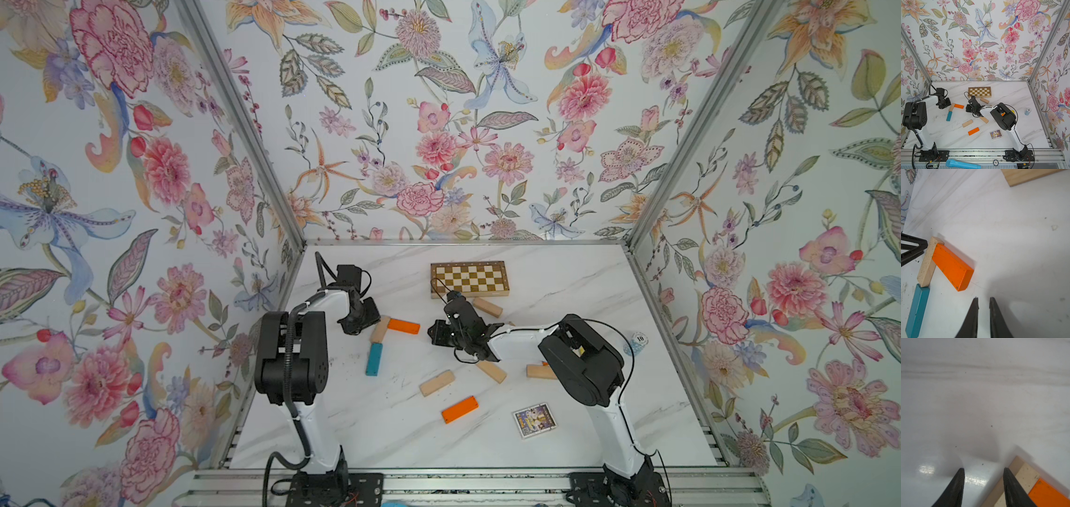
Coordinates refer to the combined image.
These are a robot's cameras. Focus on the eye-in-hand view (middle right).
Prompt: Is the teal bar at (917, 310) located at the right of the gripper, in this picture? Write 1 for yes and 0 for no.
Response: 0

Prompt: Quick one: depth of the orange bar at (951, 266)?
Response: 4.9 inches.

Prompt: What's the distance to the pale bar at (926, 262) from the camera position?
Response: 6.8 inches.

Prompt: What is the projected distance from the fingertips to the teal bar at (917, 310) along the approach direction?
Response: 1.6 inches.

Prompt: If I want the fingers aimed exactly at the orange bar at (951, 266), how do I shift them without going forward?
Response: Left: 1.7 inches, then up: 0.5 inches.

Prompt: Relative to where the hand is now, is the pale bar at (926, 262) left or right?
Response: Left.

